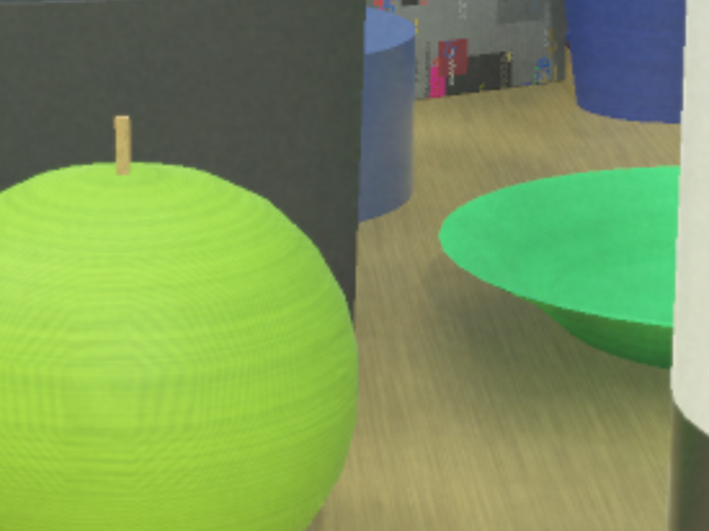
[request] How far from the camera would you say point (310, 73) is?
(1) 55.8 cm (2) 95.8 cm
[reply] 1
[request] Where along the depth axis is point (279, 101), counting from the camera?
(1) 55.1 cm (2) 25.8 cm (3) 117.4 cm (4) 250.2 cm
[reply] 1
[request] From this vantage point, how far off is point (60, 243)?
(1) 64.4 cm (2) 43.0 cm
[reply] 2
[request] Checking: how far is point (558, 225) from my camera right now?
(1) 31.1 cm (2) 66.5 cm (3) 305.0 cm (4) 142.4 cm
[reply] 2
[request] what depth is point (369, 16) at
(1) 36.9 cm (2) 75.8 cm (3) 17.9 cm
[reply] 2
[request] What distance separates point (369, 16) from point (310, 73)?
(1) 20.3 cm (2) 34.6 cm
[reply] 1
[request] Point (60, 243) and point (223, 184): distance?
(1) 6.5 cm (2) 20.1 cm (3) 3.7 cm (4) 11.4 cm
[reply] 3
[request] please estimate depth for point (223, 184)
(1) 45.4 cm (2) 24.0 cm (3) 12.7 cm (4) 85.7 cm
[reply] 1
